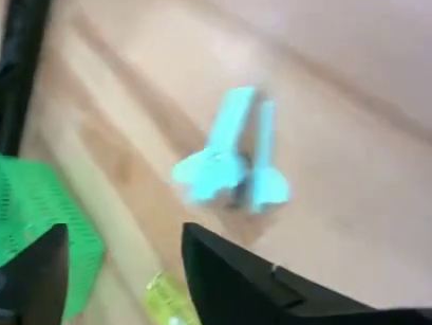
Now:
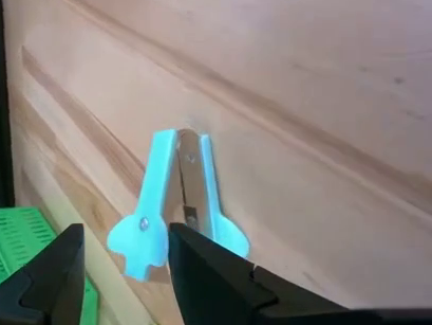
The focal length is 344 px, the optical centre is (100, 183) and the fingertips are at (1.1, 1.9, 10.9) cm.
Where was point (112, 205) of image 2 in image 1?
[147, 161]
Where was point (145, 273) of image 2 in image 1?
[213, 195]
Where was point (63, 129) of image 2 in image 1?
[105, 89]
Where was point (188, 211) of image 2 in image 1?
[247, 157]
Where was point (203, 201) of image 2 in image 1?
[255, 155]
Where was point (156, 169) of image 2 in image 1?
[230, 117]
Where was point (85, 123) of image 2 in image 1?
[135, 84]
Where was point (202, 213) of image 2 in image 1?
[253, 164]
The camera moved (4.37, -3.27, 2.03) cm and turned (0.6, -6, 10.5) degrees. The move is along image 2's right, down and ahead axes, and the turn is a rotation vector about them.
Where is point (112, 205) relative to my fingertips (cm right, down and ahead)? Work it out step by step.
In image 1: (147, 161)
Lens distortion: small
Without the rotation = (147, 161) rotated by (-0.6, 6, -10.5) degrees = (180, 153)
Shift in x = 180 − 112 = 68 px
Pixels from centre = 180 − 100 = 80 px
Depth = (focal length × move right − pixels from centre × move ahead) ÷ shift = (344 × 4.37 − 80 × 2.03) ÷ 68 = (1503.28 − 162.4) ÷ 68 = 1340.88 ÷ 68 = 19.7 cm
Right of the camera = (x − centre x) × depth ÷ focal length = (112 − 100) × 19.7 ÷ 344 = 0.7 cm
Down from the camera = (y − centre y) × depth ÷ focal length = (205 − 183) × 19.7 ÷ 344 = 1.3 cm
Offset = (right, down, depth) − fingertips = (0.7, 1.3, 19.7) − (1.1, 1.9, 10.9) = (-0.4, -0.6, 8.8) cm
Would closing now pinch that exact spot? no
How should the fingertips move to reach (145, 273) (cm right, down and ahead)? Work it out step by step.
In image 1: (213, 195)
Lens distortion: small
Without the rotation = (213, 195) rotated by (-0.6, 6, -10.5) degrees = (255, 174)
Shift in x = 255 − 145 = 110 px
Pixels from centre = 255 − 100 = 155 px
Depth = (focal length × move right − pixels from centre × move ahead) ÷ shift = (344 × 4.37 − 155 × 2.03) ÷ 110 = (1503.28 − 314.65) ÷ 110 = 1188.63 ÷ 110 = 10.8 cm
Right of the camera = (x − centre x) × depth ÷ focal length = (145 − 100) × 10.8 ÷ 344 = 1.4 cm
Down from the camera = (y − centre y) × depth ÷ focal length = (273 − 183) × 10.8 ÷ 344 = 2.8 cm
Offset = (right, down, depth) − fingertips = (1.4, 2.8, 10.8) − (1.1, 1.9, 10.9) = (0.3, 0.9, -0.1) cm
Would closing now pinch that exact spot? yes
